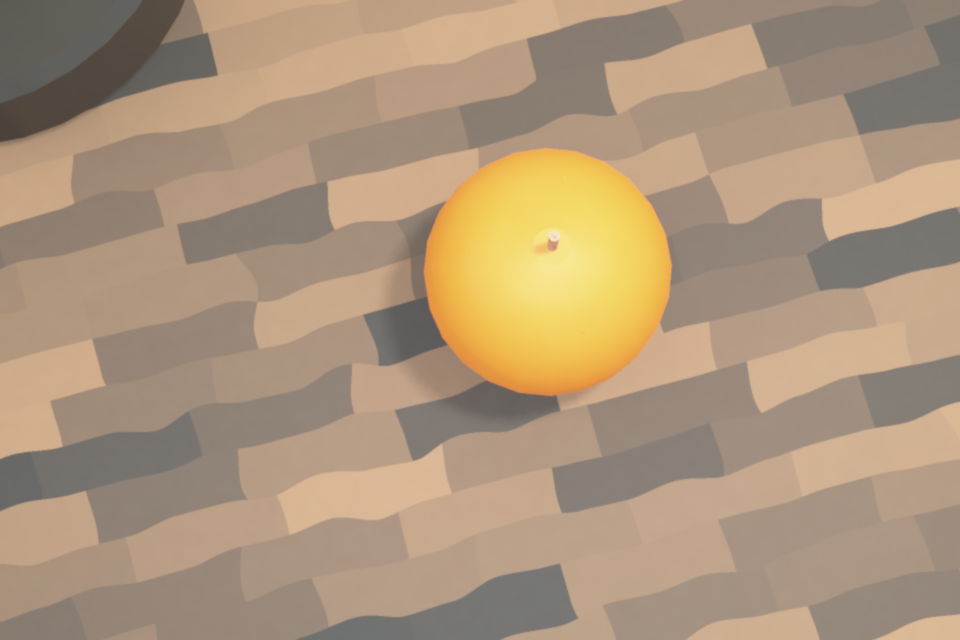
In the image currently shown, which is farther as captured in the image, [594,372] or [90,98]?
[90,98]

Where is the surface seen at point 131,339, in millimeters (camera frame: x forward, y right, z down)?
(404, -95, 5)

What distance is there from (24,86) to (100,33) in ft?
0.08

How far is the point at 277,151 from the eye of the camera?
1.357ft

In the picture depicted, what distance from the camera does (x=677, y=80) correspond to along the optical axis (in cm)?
41.7

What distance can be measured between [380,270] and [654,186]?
0.08 meters

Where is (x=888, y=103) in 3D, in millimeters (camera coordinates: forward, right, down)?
(416, 114, -61)

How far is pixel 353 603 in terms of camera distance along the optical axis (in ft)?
1.28

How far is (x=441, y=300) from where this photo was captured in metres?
0.36

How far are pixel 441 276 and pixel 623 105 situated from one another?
0.09m

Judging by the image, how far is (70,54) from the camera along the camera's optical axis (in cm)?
38.4

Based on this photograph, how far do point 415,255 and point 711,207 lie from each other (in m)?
0.08

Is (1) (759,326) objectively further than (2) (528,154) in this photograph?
Yes

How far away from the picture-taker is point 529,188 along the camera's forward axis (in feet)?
1.17

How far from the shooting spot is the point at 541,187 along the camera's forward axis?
1.165 feet

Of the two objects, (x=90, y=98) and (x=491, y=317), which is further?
(x=90, y=98)

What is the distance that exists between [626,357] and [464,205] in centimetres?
5.5

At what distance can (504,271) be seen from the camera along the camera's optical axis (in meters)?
0.35

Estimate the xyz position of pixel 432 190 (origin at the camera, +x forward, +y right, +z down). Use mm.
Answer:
(411, -13, -36)

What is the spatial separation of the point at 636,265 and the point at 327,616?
0.12 meters

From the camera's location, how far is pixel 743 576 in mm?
392
